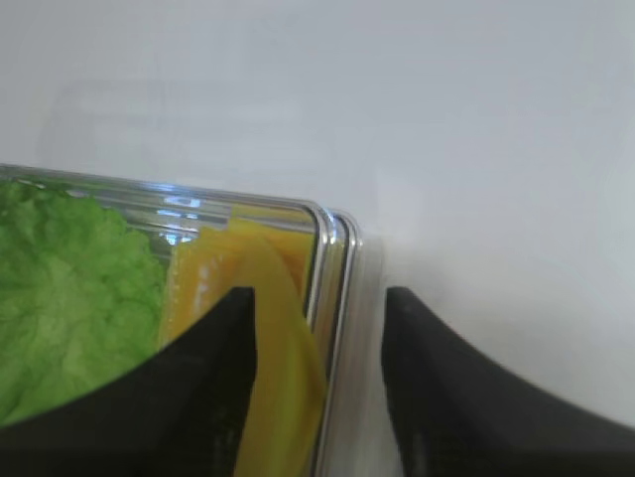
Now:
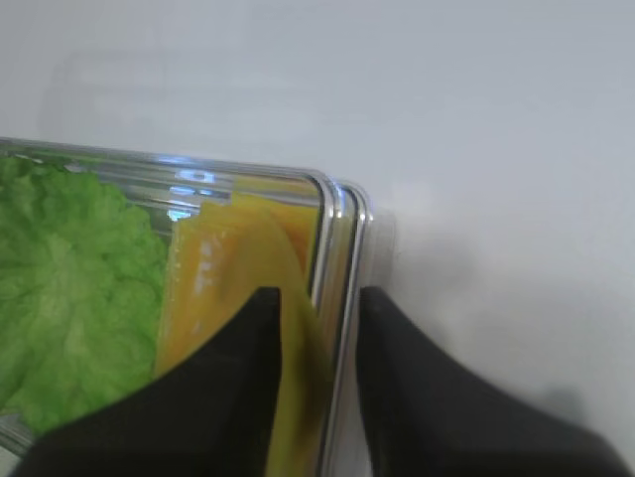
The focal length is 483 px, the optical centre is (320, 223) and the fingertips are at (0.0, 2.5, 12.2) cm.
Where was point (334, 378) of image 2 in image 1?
[327, 392]
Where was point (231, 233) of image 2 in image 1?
[228, 256]
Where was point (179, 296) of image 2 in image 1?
[177, 317]
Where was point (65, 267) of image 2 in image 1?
[65, 289]
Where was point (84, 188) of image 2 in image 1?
[86, 212]
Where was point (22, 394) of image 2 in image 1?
[19, 411]
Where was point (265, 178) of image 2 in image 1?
[260, 207]
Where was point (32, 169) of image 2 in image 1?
[35, 194]
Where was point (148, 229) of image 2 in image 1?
[147, 252]
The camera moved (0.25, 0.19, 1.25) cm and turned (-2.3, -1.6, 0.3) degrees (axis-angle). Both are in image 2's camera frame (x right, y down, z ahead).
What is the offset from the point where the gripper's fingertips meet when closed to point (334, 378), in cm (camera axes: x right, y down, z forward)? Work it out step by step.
Match in image 1: (327, 392)
Lens distortion: small
Corrected for the turn = (327, 392) rotated by (2.3, 1.6, -0.3) degrees = (341, 371)
Disparity in x = 341 - 334 = 7 px, too small to triangulate
Depth ≈ 14.5 cm
Right of the camera = (x - centre x) * depth / focal length = (334 - 320) * 14.5 / 483 = 0.4 cm
Down from the camera = (y - centre y) * depth / focal length = (378 - 223) * 14.5 / 483 = 4.7 cm
Offset = (right, down, depth) - fingertips = (0.4, 4.7, 14.5) - (0.0, 2.5, 12.2) = (0.4, 2.2, 2.3) cm
Between the fingers? no
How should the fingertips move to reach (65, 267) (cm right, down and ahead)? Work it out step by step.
Match in image 1: (65, 289)
Lens distortion: small
Corrected for the turn = (65, 289) rotated by (2.3, 1.6, -0.3) degrees = (83, 270)
Disparity in x = 83 - 65 = 18 px
Pixels from centre = 83 - 320 = -237 px
Depth = (focal length * move right - pixels from centre * move ahead) / disparity = (483 * 0.25 - (-237) * 1.25) / 18 = (120.75 - (-296.25)) / 18 = 417 / 18 = 23.2 cm
Right of the camera = (x - centre x) * depth / focal length = (65 - 320) * 23.2 / 483 = -12.2 cm
Down from the camera = (y - centre y) * depth / focal length = (267 - 223) * 23.2 / 483 = 2.1 cm
Offset = (right, down, depth) - fingertips = (-12.2, 2.1, 23.2) - (0.0, 2.5, 12.2) = (-12.2, -0.4, 11.0) cm
Between the fingers? no
